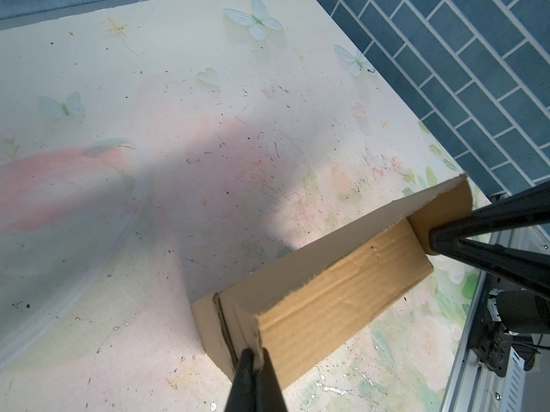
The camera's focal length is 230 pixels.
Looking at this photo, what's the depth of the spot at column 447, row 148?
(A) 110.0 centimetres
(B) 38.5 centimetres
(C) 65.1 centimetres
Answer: (C) 65.1 centimetres
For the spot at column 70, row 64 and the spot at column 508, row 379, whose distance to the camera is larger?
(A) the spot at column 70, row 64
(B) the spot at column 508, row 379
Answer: (B) the spot at column 508, row 379
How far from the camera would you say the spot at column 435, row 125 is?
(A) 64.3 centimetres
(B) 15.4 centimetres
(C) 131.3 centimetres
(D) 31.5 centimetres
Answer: (A) 64.3 centimetres
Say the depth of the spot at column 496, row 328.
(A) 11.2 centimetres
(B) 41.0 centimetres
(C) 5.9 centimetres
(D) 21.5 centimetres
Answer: (B) 41.0 centimetres
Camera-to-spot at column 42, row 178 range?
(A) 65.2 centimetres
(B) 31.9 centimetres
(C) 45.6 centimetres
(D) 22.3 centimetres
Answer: (D) 22.3 centimetres
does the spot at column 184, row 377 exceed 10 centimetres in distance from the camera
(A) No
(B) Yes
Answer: (B) Yes
